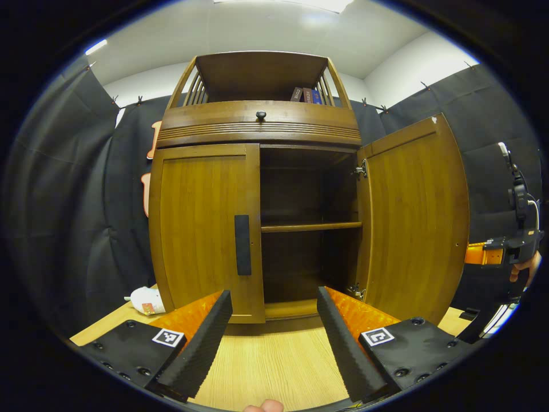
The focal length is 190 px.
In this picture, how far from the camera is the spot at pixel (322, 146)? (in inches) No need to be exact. 16
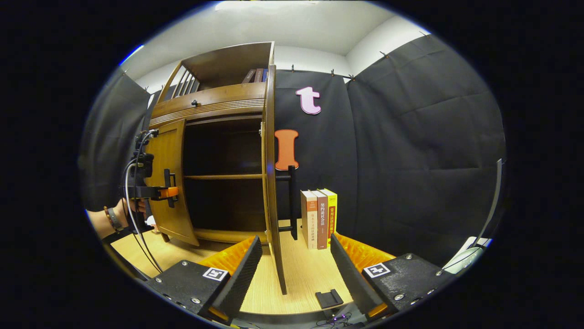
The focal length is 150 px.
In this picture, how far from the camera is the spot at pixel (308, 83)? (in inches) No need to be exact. 41
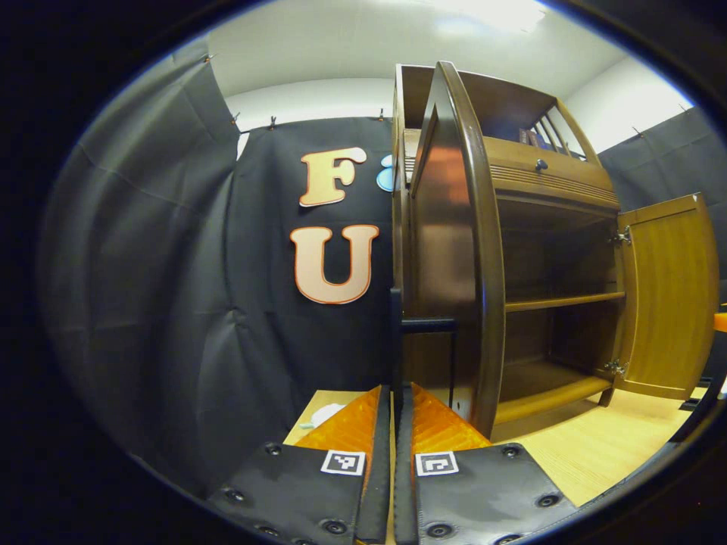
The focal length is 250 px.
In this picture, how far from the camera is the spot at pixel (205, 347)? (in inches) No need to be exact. 28
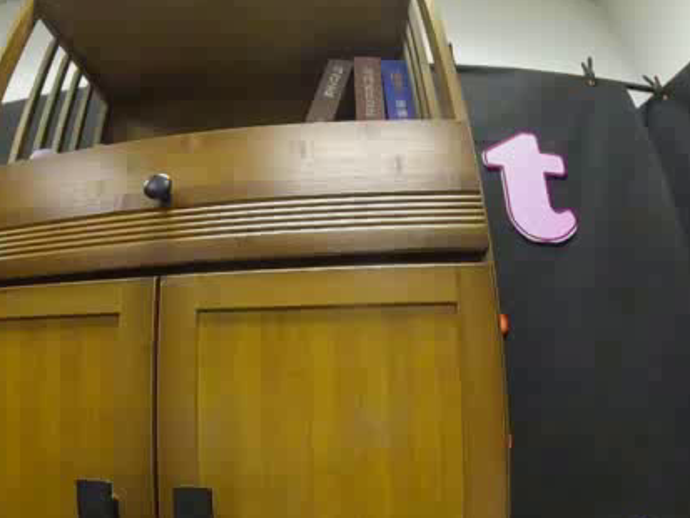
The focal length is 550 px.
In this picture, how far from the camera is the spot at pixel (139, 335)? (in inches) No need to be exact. 17
